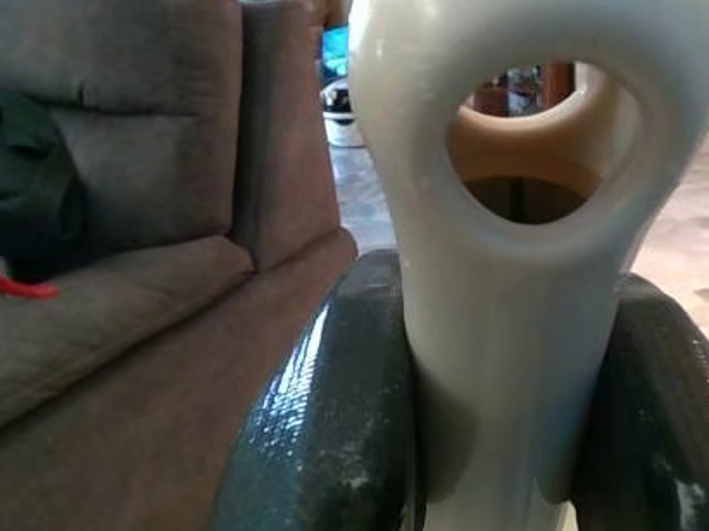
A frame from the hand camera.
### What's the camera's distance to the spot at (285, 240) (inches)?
40.8 in or so.

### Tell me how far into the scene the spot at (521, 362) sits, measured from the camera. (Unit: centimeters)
Looks like 6.5 cm.

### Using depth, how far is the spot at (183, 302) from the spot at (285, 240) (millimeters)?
Approximately 188 mm.

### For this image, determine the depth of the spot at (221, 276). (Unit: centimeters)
I'd estimate 95.6 cm.

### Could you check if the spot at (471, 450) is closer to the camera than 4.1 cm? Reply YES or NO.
NO

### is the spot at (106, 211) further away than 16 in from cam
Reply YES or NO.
YES

